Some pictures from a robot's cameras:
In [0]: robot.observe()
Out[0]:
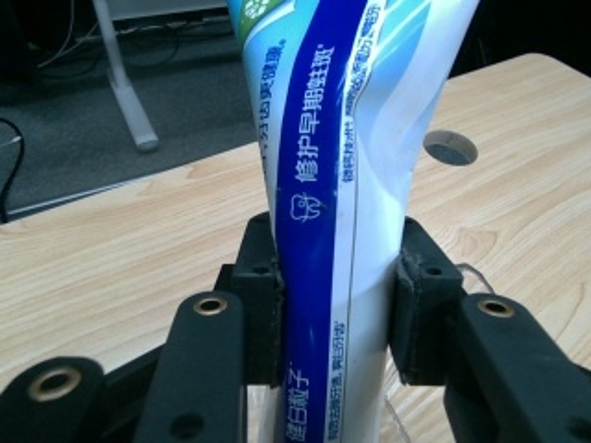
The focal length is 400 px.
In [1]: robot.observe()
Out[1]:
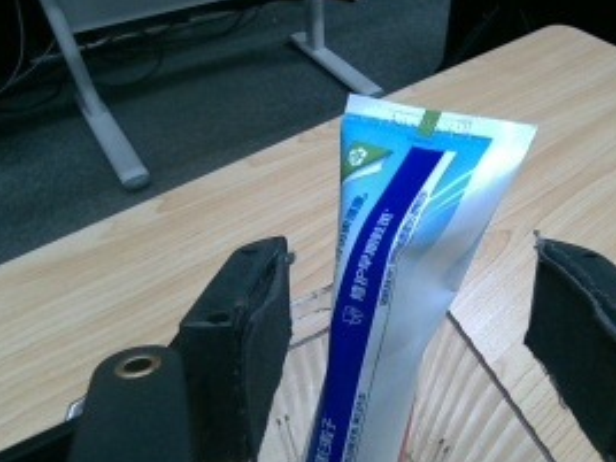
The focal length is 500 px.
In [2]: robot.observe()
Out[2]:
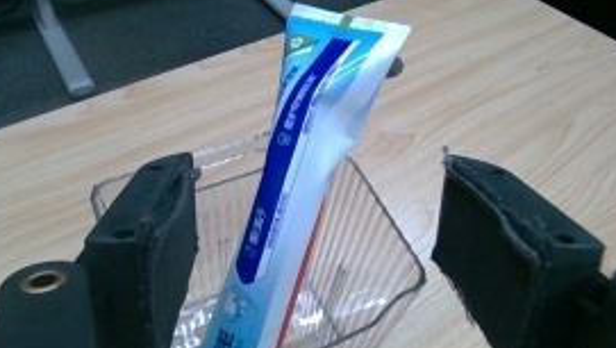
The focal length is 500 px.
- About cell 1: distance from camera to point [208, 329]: 71mm
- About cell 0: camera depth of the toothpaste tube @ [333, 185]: 79mm
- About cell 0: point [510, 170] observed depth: 348mm
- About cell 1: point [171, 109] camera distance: 1576mm
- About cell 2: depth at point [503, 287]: 80mm
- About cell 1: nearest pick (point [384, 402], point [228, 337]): point [228, 337]
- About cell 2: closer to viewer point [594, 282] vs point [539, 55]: point [594, 282]
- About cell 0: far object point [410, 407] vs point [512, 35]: point [512, 35]
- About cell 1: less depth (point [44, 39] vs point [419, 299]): point [419, 299]
